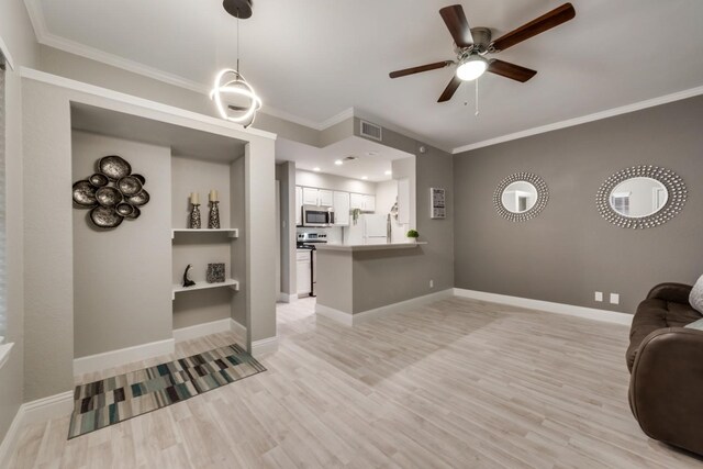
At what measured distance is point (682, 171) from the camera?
10.1 ft

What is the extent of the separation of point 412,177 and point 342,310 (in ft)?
7.67

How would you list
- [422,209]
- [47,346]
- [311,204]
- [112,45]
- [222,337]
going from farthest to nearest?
[311,204] → [422,209] → [222,337] → [112,45] → [47,346]

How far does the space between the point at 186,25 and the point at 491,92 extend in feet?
9.67

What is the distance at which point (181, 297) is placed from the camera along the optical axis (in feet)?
10.2

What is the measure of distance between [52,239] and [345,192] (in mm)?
4661

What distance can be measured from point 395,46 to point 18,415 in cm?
365

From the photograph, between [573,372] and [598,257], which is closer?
[573,372]

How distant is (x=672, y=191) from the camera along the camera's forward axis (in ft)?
10.3

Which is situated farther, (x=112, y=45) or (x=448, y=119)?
(x=448, y=119)

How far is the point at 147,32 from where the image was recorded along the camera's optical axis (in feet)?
6.79

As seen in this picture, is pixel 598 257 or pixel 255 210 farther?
pixel 598 257

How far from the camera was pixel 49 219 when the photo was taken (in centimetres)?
183

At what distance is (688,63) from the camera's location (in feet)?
8.27

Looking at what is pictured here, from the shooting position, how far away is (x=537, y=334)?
3186mm

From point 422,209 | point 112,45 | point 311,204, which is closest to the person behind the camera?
point 112,45

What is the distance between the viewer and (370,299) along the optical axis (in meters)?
3.80

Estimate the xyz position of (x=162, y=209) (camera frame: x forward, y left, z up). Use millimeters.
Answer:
(2729, 1904, 254)

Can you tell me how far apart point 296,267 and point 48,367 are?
3.24 m

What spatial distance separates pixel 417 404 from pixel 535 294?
3259 mm

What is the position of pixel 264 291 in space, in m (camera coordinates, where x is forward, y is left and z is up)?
(2.81, 0.90, -0.59)

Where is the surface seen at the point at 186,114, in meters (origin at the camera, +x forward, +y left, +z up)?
(2.40, 1.46, 1.06)

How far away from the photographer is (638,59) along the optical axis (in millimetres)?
2465
